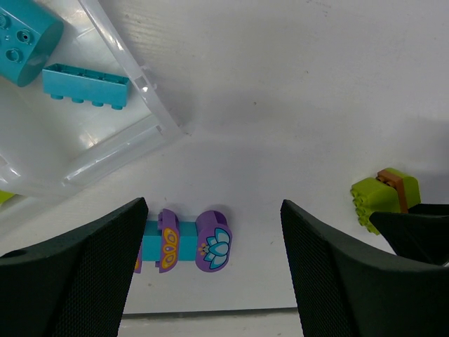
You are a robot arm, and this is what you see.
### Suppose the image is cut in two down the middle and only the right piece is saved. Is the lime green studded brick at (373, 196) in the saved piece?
yes

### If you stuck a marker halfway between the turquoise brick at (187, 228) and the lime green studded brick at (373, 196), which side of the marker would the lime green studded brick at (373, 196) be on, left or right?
right

